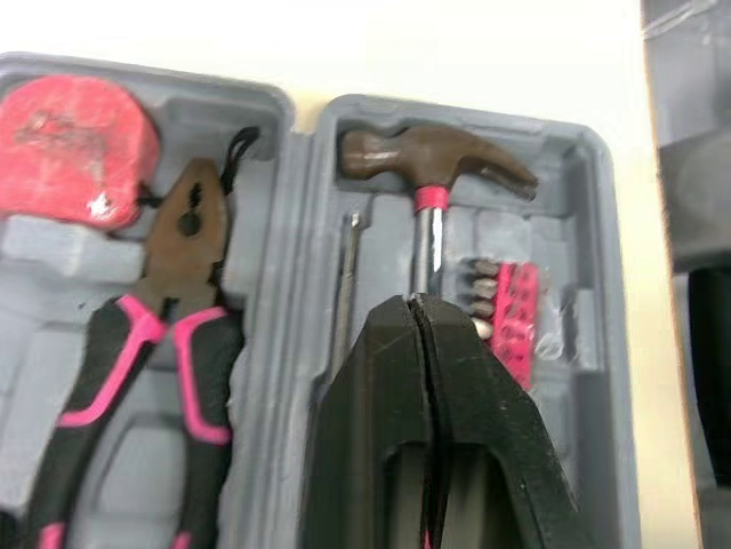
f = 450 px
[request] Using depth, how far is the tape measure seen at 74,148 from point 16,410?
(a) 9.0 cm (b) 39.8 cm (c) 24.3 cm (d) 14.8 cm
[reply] a
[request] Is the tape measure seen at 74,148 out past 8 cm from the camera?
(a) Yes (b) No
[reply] a
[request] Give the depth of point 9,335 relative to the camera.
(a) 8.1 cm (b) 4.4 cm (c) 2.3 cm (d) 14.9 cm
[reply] d
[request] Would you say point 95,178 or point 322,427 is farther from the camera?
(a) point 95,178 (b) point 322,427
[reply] a
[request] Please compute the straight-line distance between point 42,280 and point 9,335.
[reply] 2.1 cm
